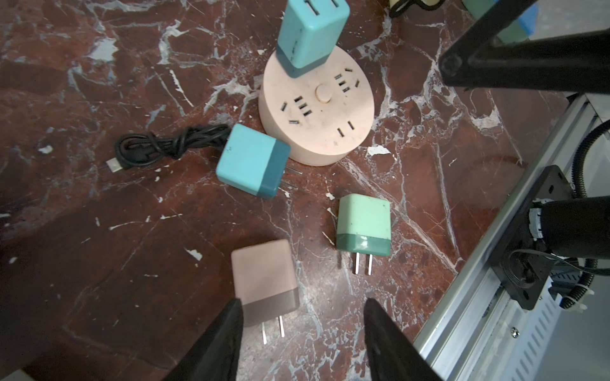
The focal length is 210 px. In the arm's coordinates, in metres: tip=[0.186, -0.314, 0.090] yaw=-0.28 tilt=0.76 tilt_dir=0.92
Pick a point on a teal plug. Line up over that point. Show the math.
Teal plug: pixel (314, 19)
Spot straight below the gripper: (277, 288)
Offset right in the picture ≈ 0.008 m
Offset up in the picture ≈ 0.154 m
Picture right, in the arm's axes = (cos(yaw), sin(yaw)) = (cos(-0.28), sin(-0.28)) = (0.961, -0.276)
Picture up, in the arm's axes = (-sin(yaw), cos(yaw)) = (0.276, 0.961)
Move = offset right × picture right + offset up × picture up = 0.008 × (0.961, -0.276) + 0.154 × (0.276, 0.961) = (0.050, 0.146) m
New position = tip + move = (0.186, -0.314) + (0.050, 0.146) = (0.236, -0.168) m
Length of the move = √(0.050² + 0.146²) = 0.154 m
Already lined up (within 0.02 m)? 0.154 ≥ 0.02, so no
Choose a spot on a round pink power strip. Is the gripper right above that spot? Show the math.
Round pink power strip: pixel (316, 110)
Spot straight below the gripper: (277, 288)
Offset right in the picture ≈ 0.028 m
Offset up in the picture ≈ 0.127 m
Picture right, in the arm's axes = (cos(yaw), sin(yaw)) = (cos(-0.28), sin(-0.28)) = (0.961, -0.276)
Picture up, in the arm's axes = (-sin(yaw), cos(yaw)) = (0.276, 0.961)
Move = offset right × picture right + offset up × picture up = 0.028 × (0.961, -0.276) + 0.127 × (0.276, 0.961) = (0.062, 0.114) m
New position = tip + move = (0.186, -0.314) + (0.062, 0.114) = (0.248, -0.200) m
Length of the move = √(0.062² + 0.114²) = 0.130 m
Lined up (within 0.02 m)? 0.130 ≥ 0.02, so no
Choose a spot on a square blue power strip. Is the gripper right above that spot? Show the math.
Square blue power strip: pixel (251, 167)
Spot straight below the gripper: (277, 288)
Offset right in the picture ≈ -0.022 m
Offset up in the picture ≈ 0.077 m
Picture right, in the arm's axes = (cos(yaw), sin(yaw)) = (cos(-0.28), sin(-0.28)) = (0.961, -0.276)
Picture up, in the arm's axes = (-sin(yaw), cos(yaw)) = (0.276, 0.961)
Move = offset right × picture right + offset up × picture up = -0.022 × (0.961, -0.276) + 0.077 × (0.276, 0.961) = (0.000, 0.080) m
New position = tip + move = (0.186, -0.314) + (0.000, 0.080) = (0.186, -0.234) m
Length of the move = √(0.000² + 0.080²) = 0.080 m
Lined up (within 0.02 m)? 0.080 ≥ 0.02, so no
